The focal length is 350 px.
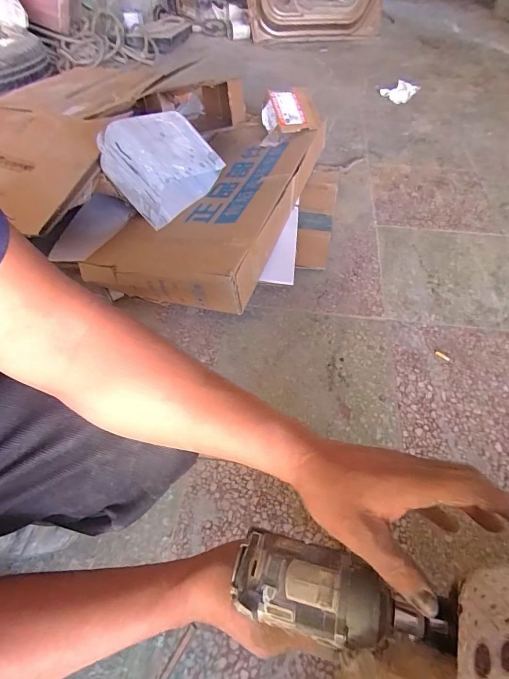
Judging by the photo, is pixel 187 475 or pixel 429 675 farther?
pixel 187 475

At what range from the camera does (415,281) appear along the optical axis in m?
0.983

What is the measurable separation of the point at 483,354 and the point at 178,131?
3.011 ft

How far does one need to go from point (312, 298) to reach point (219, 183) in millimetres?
472

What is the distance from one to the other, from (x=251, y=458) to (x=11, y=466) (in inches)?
8.98

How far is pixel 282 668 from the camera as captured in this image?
492mm

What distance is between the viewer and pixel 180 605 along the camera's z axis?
319mm

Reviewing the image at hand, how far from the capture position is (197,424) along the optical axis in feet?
1.019

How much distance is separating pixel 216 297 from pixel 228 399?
48.2 centimetres

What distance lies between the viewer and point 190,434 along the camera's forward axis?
0.314m

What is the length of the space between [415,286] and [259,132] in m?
0.803

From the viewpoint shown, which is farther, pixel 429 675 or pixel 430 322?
pixel 430 322

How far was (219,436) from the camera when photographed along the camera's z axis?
0.312m

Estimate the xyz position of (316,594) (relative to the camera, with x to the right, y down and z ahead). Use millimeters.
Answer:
(47, 192, 267)

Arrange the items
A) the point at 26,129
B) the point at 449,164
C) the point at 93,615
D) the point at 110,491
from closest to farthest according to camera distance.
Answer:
the point at 93,615 → the point at 110,491 → the point at 26,129 → the point at 449,164

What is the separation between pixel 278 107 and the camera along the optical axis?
124.0 cm

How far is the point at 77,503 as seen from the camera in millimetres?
347

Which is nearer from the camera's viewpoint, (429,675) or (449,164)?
(429,675)

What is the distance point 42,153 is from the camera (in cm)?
112.9

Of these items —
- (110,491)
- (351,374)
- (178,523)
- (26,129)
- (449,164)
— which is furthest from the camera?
(449,164)

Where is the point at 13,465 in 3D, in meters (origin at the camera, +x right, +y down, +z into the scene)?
(-0.227, 0.119, 0.333)

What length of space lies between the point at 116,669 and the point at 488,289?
111.1 cm

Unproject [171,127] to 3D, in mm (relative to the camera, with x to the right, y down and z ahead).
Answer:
(-209, -532, 888)
